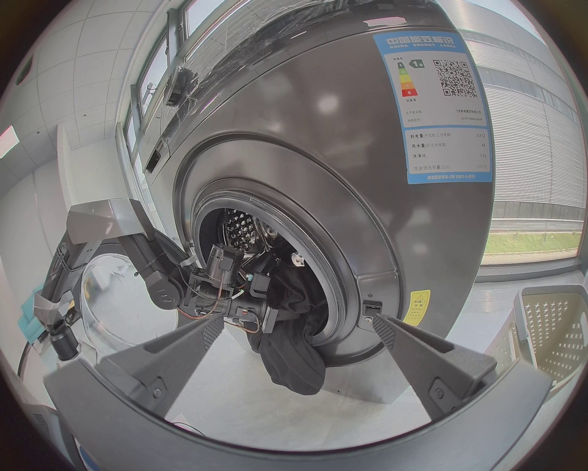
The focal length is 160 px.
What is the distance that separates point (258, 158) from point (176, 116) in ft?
0.505

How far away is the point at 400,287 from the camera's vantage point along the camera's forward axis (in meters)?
0.128

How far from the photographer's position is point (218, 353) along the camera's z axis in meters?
0.584

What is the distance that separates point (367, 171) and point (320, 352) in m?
0.317

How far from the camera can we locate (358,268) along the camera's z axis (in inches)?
5.87

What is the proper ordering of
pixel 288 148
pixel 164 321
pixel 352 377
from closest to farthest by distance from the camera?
pixel 288 148, pixel 352 377, pixel 164 321

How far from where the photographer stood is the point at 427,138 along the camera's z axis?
0.234ft

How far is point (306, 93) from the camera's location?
9.2 cm

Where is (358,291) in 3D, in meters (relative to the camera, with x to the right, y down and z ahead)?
(0.070, 0.062, 0.163)

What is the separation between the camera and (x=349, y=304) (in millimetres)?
176

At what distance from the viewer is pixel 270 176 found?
0.150 metres

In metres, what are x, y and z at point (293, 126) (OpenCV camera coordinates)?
(-0.001, -0.085, 0.109)

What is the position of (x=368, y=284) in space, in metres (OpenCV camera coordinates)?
(0.076, 0.051, 0.150)

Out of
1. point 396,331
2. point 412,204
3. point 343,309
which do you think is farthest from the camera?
point 343,309

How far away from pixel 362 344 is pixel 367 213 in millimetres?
197

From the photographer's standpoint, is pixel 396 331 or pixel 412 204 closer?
pixel 396 331

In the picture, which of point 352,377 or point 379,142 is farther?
point 352,377

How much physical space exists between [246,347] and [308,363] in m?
0.414

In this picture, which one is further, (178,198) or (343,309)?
(178,198)

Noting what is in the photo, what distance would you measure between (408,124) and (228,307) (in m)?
0.284

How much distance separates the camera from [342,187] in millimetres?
117

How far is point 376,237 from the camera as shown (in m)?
0.122

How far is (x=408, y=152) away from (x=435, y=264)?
0.292ft
